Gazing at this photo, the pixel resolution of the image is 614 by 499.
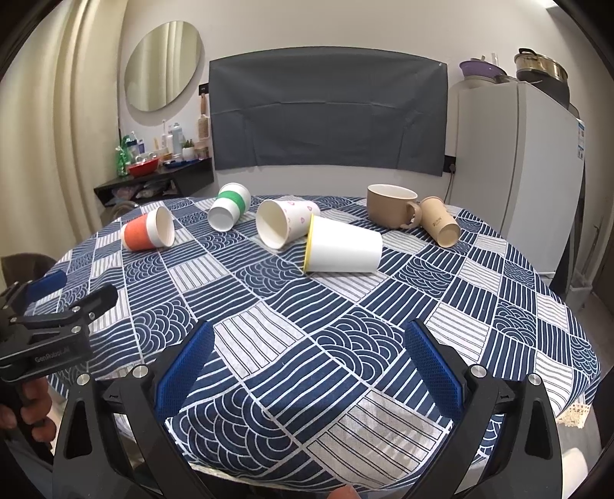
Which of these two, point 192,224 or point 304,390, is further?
point 192,224

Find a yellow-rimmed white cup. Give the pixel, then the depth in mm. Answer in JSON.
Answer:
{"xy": [344, 246], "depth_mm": 270}

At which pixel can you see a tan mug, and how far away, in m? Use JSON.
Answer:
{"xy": [392, 205], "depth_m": 0.392}

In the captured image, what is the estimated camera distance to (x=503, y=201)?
2.007 feet

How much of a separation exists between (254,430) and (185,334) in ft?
0.406

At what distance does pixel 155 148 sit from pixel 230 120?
48.2 cm

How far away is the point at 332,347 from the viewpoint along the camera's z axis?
0.201 m

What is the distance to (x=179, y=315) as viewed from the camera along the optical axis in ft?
0.756

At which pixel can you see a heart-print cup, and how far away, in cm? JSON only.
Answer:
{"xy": [286, 223], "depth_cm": 34.9}

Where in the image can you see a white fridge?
(518,165)

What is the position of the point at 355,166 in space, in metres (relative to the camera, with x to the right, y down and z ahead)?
(0.233, -0.415, 1.033)

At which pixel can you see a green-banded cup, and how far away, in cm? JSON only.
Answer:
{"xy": [229, 206], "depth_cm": 40.1}

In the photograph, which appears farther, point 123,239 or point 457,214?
point 457,214

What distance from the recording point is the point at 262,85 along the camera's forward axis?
0.882 metres

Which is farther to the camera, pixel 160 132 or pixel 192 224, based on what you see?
pixel 160 132

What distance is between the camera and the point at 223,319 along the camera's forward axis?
23.0 cm

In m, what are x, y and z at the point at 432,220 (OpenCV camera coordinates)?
(0.223, -0.060, 0.369)

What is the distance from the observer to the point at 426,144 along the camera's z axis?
36.79 inches

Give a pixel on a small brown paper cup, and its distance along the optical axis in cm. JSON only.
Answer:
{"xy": [439, 227], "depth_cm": 35.0}

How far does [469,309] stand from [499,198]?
2.342ft

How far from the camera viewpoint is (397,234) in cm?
40.6

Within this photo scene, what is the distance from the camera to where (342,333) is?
21.6 cm

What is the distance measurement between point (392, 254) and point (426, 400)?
0.772ft
